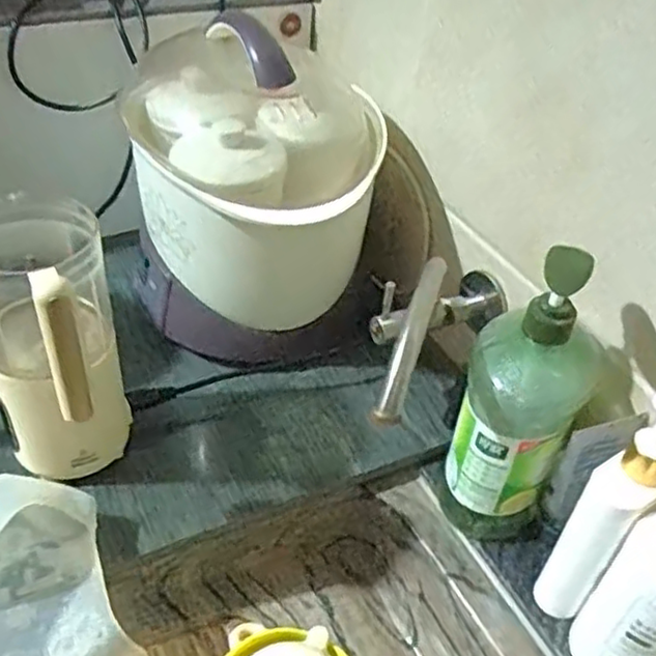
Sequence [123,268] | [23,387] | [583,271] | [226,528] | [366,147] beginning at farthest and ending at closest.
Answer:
[123,268], [366,147], [226,528], [23,387], [583,271]

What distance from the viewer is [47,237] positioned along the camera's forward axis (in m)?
0.607

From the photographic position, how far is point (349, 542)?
709 mm

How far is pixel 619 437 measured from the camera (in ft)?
1.866

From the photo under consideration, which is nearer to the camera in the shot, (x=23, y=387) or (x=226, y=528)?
(x=23, y=387)

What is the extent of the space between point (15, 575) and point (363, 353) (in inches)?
15.56

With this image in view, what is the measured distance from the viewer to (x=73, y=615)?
55.1 centimetres

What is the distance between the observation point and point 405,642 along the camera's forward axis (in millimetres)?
666

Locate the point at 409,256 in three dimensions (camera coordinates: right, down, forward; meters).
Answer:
(0.086, -0.075, 0.779)

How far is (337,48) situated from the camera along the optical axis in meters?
0.886

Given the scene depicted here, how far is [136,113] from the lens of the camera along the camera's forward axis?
31.80 inches

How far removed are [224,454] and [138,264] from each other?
24.8 centimetres

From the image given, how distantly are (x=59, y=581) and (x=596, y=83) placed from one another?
22.53 inches

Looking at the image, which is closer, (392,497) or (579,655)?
(579,655)

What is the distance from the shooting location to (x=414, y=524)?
676 mm

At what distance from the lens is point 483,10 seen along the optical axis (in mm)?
677

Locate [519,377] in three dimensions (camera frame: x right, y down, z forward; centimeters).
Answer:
(15.0, 3.9, 57.2)

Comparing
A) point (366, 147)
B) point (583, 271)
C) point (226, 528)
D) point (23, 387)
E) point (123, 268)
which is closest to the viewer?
point (583, 271)

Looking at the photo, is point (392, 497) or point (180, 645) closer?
point (180, 645)

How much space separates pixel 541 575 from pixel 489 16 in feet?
1.610

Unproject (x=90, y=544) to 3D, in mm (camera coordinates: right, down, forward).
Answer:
(-196, 179, 584)

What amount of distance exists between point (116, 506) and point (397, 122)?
493 mm

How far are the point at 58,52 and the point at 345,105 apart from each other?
0.305 m
